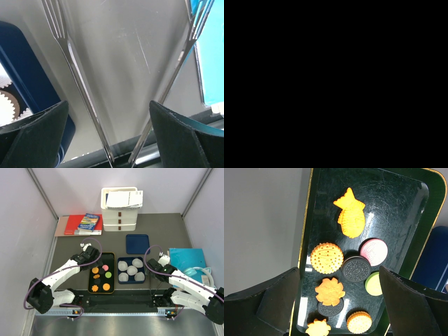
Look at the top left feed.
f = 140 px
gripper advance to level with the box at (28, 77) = 0.022 metres
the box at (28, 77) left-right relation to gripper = Left
